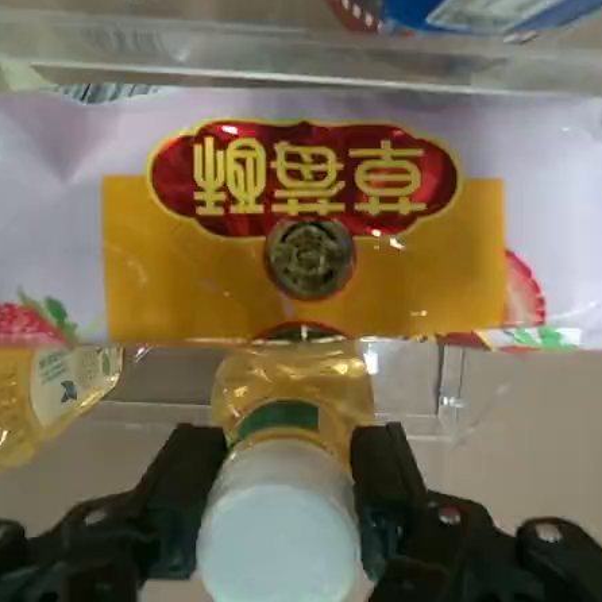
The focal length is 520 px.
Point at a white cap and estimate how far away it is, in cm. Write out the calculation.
Location: (280, 535)
Endpoints: (203, 521), (354, 521)
Apparent size = 354 − 203 = 151 px
Physical size ≈ 3.1 cm
Depth = focal length × physical size / apparent size = 520 × 3.1 / 151 = 10.7 cm
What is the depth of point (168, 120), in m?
0.107
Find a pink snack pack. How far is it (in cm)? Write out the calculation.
Location: (177, 216)
Endpoints: (305, 327), (307, 91)
Apparent size = √((307 − 305)² + (327 − 91)²) = 236 px
Physical size ≈ 5.1 cm
Depth = focal length × physical size / apparent size = 520 × 5.1 / 236 = 11.2 cm
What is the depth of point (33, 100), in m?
0.109
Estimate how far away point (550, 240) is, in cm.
10.8
